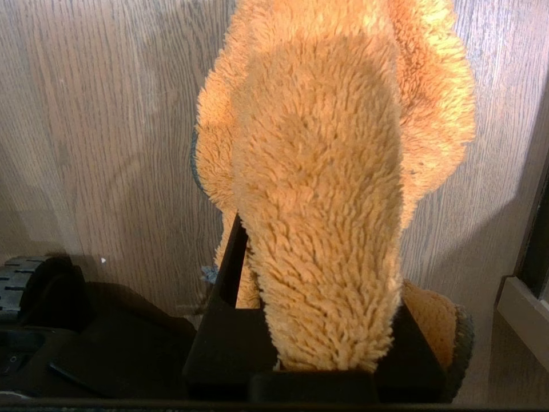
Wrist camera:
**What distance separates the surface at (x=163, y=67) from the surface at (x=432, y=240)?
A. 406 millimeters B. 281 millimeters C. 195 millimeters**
A

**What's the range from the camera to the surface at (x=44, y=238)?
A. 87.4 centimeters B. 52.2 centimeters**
B

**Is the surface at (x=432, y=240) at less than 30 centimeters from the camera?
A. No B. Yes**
A

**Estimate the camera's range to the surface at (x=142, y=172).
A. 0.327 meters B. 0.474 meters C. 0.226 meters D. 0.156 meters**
B

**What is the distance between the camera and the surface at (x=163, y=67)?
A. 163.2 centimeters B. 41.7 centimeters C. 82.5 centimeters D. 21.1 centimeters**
B

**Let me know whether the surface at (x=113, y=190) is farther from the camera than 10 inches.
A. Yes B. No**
A

